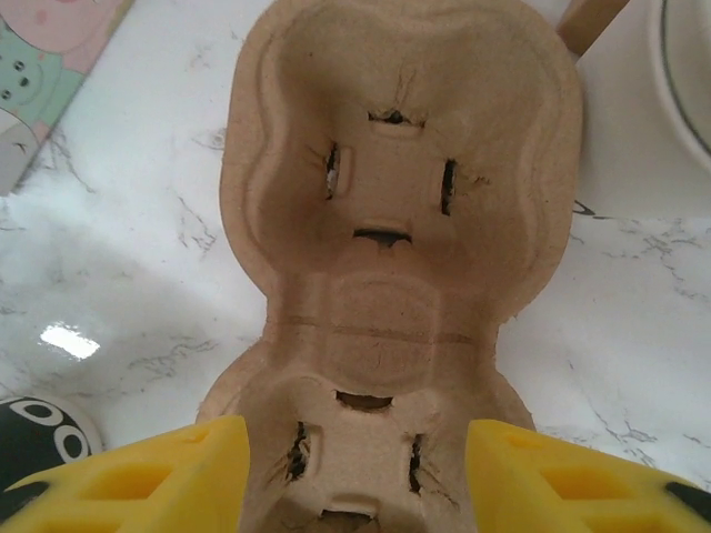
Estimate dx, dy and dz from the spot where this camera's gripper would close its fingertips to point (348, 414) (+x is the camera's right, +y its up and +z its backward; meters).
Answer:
(-0.003, -0.020, -0.075)

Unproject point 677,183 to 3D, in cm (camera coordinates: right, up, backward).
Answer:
(8.6, 2.3, -11.6)

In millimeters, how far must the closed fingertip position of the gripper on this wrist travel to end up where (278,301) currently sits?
50

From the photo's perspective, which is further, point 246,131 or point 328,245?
point 328,245

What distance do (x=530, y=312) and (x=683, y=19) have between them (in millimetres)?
138

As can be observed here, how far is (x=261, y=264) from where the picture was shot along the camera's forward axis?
12.8 centimetres

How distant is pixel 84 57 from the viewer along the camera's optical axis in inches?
7.82

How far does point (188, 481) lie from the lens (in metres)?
0.07

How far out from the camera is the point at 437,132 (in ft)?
0.55

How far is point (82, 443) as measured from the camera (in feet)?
0.64

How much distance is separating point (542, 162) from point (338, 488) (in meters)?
0.14

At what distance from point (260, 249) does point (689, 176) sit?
0.12 metres

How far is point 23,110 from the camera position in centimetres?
18.7

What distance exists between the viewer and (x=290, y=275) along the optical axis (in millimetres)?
131

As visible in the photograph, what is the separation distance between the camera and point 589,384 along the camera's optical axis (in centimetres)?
21.2

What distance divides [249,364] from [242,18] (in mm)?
169

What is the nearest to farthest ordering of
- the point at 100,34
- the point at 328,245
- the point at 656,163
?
the point at 656,163 → the point at 328,245 → the point at 100,34

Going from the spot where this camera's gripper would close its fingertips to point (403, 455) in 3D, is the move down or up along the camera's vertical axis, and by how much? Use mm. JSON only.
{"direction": "down", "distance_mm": 36}

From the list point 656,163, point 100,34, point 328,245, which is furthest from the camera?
point 100,34

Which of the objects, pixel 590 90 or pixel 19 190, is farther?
pixel 19 190

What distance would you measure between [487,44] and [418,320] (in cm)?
8.8

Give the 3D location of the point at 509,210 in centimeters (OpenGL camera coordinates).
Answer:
(4.9, 1.9, -13.9)

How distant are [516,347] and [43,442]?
8.21 inches

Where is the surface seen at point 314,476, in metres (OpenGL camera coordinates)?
(-0.016, -0.080, -0.168)

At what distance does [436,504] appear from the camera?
159mm

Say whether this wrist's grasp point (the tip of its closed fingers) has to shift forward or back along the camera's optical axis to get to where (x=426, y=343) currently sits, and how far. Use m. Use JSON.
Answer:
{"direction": "forward", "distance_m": 0.036}

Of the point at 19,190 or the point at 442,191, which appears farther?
the point at 19,190
